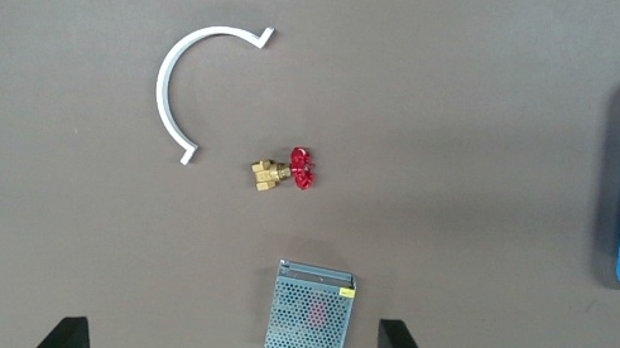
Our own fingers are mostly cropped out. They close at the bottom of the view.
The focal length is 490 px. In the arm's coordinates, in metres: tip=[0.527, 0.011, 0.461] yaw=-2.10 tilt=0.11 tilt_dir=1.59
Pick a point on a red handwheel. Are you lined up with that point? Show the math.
Red handwheel: pixel (301, 156)
Spot straight below the gripper: (288, 162)
Error right in the picture ≈ 0.015 m
Error up in the picture ≈ 0.005 m
Picture right, in the arm's axes = (cos(yaw), sin(yaw)) = (cos(-2.10), sin(-2.10)) = (-0.505, -0.863)
Picture up, in the arm's axes = (-sin(yaw), cos(yaw)) = (0.863, -0.505)
Move = error right · picture right + error up · picture up = 0.015 · (-0.505, -0.863) + 0.005 · (0.863, -0.505) = (-0.003, -0.015) m
New position = tip + move = (0.527, 0.011) + (-0.003, -0.015) = (0.524, -0.004) m
Length of the move = √((-0.003)² + (-0.015)²) = 0.015 m
Lined up (within 0.02 m)? 0.015 < 0.02, so yes
